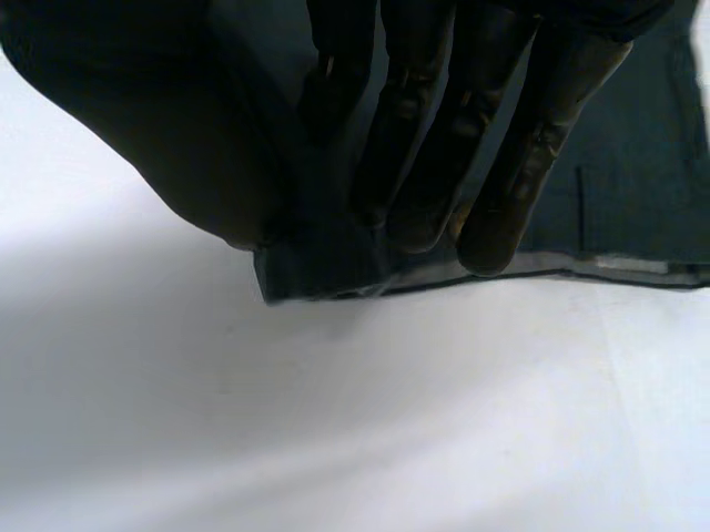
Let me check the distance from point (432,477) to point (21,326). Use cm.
19.5 centimetres
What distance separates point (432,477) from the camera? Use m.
0.212 metres
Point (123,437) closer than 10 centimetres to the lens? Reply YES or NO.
NO
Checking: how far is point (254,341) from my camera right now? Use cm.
19.7 centimetres
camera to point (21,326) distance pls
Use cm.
17.9 centimetres
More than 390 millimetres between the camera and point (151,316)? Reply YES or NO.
NO
